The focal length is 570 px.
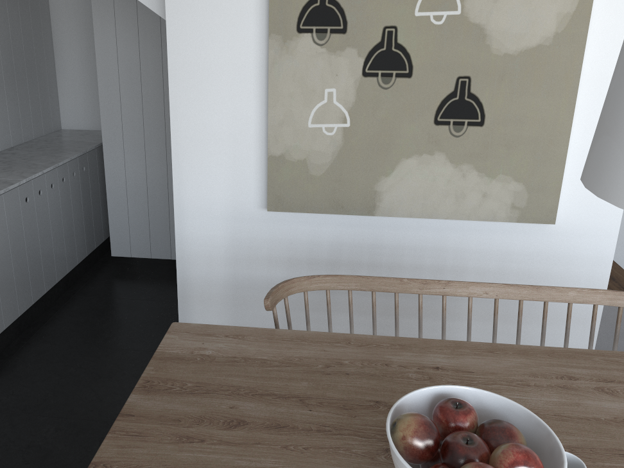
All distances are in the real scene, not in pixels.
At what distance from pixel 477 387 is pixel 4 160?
11.0 feet

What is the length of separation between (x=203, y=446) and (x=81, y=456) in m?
1.48

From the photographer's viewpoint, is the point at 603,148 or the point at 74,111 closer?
the point at 603,148

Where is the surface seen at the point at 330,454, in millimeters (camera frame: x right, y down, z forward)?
(40, 474, 1252)

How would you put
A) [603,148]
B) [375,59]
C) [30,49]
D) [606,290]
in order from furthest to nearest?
[30,49] > [375,59] > [606,290] > [603,148]

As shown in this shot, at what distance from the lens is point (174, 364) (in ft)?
5.05

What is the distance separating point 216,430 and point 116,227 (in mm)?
3080

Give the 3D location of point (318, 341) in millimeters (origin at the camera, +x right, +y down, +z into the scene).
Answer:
(19, 313, 1682)

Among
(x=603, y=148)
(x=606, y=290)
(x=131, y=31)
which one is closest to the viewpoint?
(x=603, y=148)

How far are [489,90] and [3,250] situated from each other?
2.63 m

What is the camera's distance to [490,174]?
2.53 m

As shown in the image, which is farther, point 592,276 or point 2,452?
point 592,276

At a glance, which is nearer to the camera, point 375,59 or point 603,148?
point 603,148

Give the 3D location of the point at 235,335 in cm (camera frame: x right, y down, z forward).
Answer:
(-23, 30, 169)

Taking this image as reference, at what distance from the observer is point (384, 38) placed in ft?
7.72

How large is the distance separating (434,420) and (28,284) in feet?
9.58

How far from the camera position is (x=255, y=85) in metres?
2.51

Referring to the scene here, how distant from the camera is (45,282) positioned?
3.54 meters

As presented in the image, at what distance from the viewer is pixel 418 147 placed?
2.51 m

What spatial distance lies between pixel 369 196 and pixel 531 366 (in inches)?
46.2

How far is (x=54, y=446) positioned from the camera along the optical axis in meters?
2.48

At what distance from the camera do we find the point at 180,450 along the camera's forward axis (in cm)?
124

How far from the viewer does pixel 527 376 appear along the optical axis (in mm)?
1560
